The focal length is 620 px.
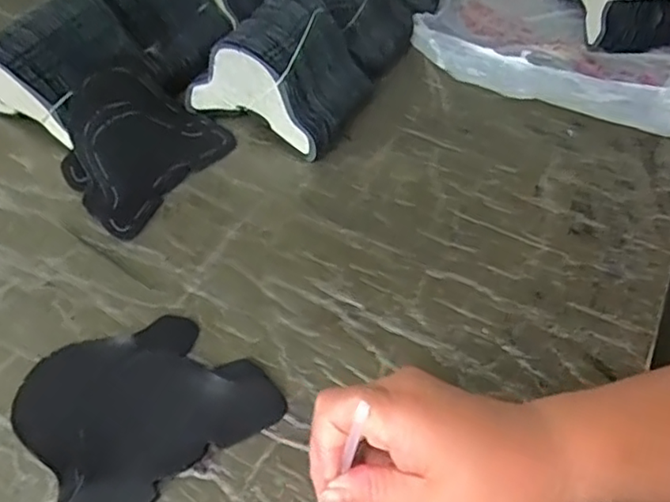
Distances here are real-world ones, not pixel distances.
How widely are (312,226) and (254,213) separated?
48 millimetres

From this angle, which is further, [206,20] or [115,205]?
[206,20]

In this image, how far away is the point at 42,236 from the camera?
0.47 m

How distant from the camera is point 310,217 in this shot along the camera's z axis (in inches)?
19.19

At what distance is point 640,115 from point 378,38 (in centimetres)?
24.1

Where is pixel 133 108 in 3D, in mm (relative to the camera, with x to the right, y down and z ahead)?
(-166, -118, 509)

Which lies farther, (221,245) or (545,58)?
(545,58)

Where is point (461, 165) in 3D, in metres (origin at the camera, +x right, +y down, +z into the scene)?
(0.108, -0.073, 0.522)

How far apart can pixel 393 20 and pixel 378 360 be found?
0.35 m

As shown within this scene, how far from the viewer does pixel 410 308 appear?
437mm

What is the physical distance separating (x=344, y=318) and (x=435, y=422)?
0.15m

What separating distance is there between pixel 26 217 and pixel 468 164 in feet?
1.17

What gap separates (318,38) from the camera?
1.672 ft

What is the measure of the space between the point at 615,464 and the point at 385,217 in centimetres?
24.3

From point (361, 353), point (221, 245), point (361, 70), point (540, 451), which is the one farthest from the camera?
point (361, 70)

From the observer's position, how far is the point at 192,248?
466mm

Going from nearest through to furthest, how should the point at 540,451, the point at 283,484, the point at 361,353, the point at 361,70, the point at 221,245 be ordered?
the point at 540,451
the point at 283,484
the point at 361,353
the point at 221,245
the point at 361,70

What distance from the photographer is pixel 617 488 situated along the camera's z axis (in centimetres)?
30.2

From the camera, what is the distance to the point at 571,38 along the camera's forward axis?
2.028ft

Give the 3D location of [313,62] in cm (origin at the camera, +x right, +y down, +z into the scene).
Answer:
(-1.7, -15.8, 50.9)

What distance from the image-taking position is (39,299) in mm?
438

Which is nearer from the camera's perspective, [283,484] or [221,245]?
[283,484]

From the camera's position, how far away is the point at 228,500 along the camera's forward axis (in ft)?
1.18
